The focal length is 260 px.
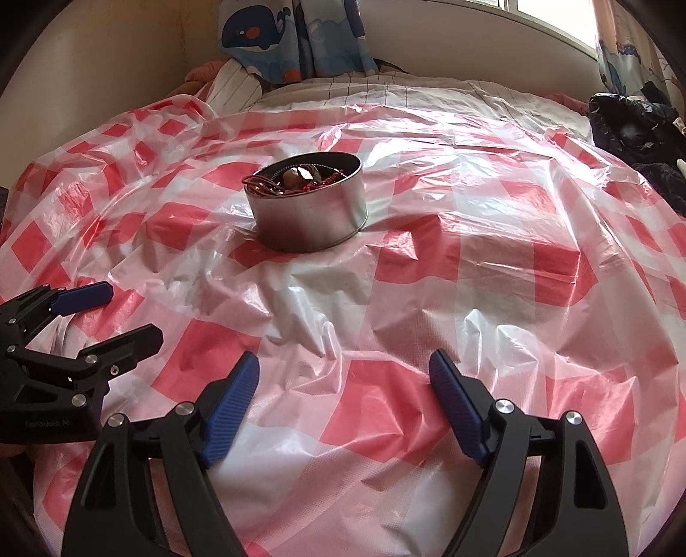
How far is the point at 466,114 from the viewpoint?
48.9 cm

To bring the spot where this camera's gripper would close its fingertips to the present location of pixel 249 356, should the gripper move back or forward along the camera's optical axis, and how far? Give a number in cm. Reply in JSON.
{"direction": "back", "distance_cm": 1.9}

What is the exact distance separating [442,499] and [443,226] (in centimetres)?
15.8

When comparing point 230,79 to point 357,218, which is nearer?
point 357,218

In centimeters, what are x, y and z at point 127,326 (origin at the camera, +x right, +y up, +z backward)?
(-15.9, -2.9, -14.4)

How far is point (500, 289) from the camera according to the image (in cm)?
14.3

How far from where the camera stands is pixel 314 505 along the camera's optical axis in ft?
0.252

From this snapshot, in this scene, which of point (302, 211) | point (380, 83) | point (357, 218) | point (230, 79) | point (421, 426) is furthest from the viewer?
point (380, 83)

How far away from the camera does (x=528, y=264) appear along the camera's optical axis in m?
0.146

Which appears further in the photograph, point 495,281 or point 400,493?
point 495,281

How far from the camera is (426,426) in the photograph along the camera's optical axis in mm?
99

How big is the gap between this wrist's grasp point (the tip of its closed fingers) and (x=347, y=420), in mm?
32

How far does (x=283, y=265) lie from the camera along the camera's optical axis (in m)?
0.171

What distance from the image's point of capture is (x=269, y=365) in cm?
13.3

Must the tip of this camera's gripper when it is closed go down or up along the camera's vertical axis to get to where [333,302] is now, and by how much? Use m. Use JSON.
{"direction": "up", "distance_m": 0.028}

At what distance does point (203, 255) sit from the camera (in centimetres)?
18.6

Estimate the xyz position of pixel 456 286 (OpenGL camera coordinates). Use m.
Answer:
(0.067, 0.000, -0.147)

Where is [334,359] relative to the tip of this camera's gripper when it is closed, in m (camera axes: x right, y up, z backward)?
(-0.006, -0.001, -0.004)

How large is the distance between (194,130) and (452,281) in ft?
2.078

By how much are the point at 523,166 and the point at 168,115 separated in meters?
0.717

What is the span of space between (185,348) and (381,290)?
5.05 inches

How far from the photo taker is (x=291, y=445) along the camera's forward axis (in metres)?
0.097

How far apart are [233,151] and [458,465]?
0.427 metres

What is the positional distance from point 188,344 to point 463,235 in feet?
0.622

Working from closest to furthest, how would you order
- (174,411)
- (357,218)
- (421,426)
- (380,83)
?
1. (174,411)
2. (421,426)
3. (357,218)
4. (380,83)

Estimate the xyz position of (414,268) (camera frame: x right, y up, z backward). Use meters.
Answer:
(0.044, 0.012, -0.162)
